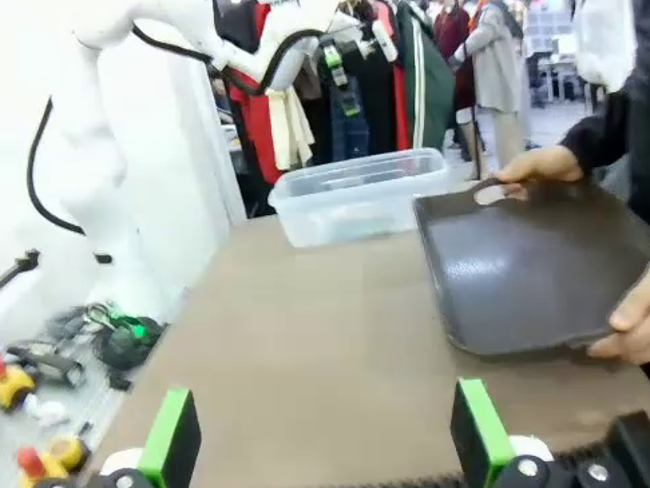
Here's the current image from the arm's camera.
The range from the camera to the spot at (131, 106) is 74 in.
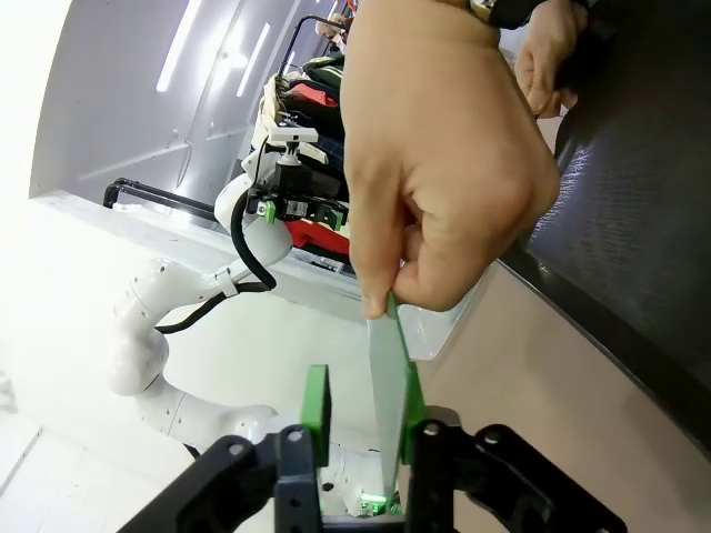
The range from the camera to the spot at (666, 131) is 8 in.
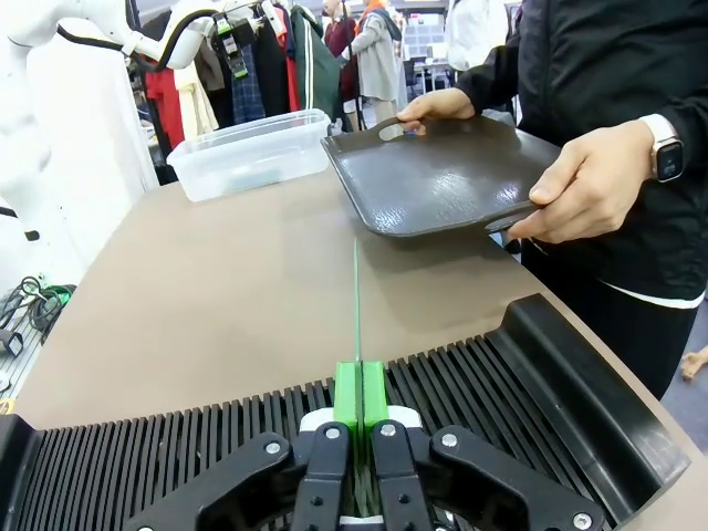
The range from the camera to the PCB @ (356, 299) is 15 in.
